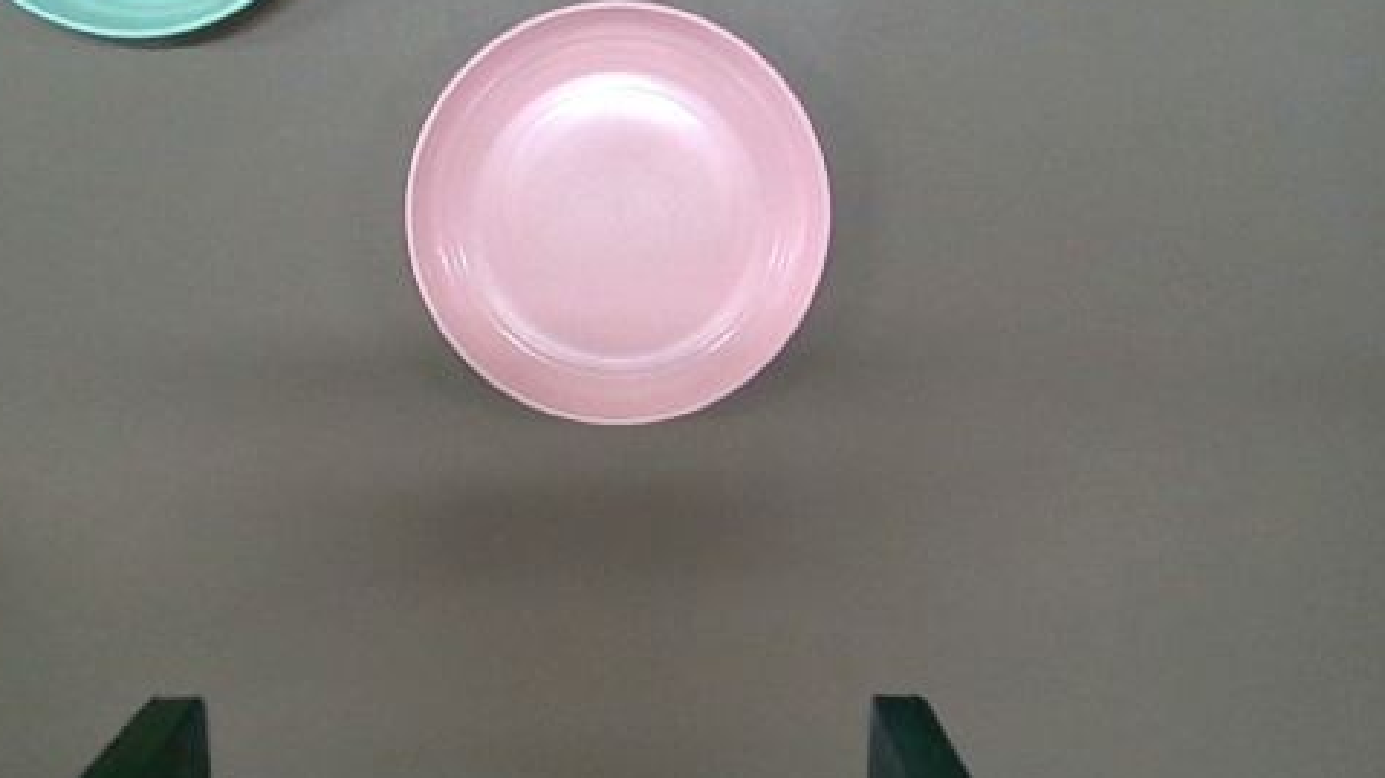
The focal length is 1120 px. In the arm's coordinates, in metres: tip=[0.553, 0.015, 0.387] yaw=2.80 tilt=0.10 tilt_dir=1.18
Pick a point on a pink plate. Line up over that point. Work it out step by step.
Pink plate: pixel (620, 183)
Spot straight below the gripper: (596, 281)
Offset right in the image ~ 0.012 m
Offset up in the image ~ 0.047 m
Image right, in the arm's axes = (cos(yaw), sin(yaw)) = (cos(2.80), sin(2.80)) = (-0.942, 0.335)
Image up, in the arm's axes = (-sin(yaw), cos(yaw)) = (-0.335, -0.942)
Move = offset right * image right + offset up * image up = 0.012 * (-0.942, 0.335) + 0.047 * (-0.335, -0.942) = (-0.027, -0.040) m
New position = tip + move = (0.553, 0.015) + (-0.027, -0.040) = (0.526, -0.025) m
Length of the move = sqrt((-0.027)**2 + (-0.040)**2) = 0.048 m
Lined up before the move (within 0.02 m)? 0.048 >= 0.02, so no
